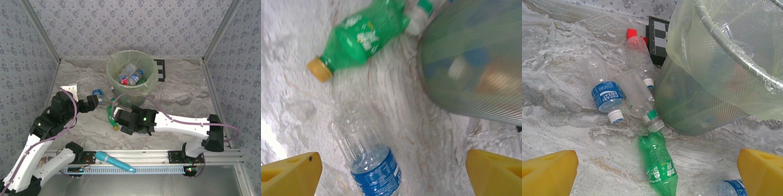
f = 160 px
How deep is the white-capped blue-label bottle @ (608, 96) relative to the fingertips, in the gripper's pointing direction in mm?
approx. 248 millimeters
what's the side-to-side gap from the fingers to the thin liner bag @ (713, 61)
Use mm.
right: 74 millimeters
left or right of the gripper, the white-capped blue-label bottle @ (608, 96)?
left
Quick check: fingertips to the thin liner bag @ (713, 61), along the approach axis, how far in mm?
approx. 139 millimeters
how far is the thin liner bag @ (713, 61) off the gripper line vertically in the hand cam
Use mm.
up: 26 millimeters
